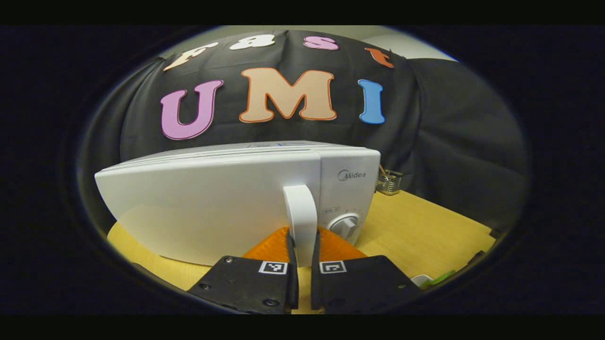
[request] Please estimate how far the surface at (233,220) lies from the surface at (228,212). No need to be exact. Reply in plain English.
[reply] From the surface at (233,220) to the surface at (228,212) it is 0.01 m.
[request] How far back from the lens is the surface at (228,212)? No need to be exact. Reply in plain English.
[reply] The surface at (228,212) sits 0.12 m from the camera.
[request] Depth reading at the surface at (246,103)? No need to be exact. Reply in plain English.
[reply] In camera coordinates, the surface at (246,103) has a depth of 0.46 m.
[request] So how much further back is the surface at (391,166) than the surface at (233,220), then? No need to be exact. Reply in plain English.
[reply] Seen from the camera, the surface at (391,166) lies further off than the surface at (233,220) by about 0.53 m.
[request] How much distance separates the camera from the surface at (180,164)? No need to be exact. Reply in plain English.
[reply] The surface at (180,164) lies at roughly 0.10 m from the camera.
[request] Farther one, the surface at (202,239) or the surface at (248,273)? Reply in plain English.
[reply] Between the surface at (202,239) and the surface at (248,273), the object deeper in the scene is the surface at (202,239).
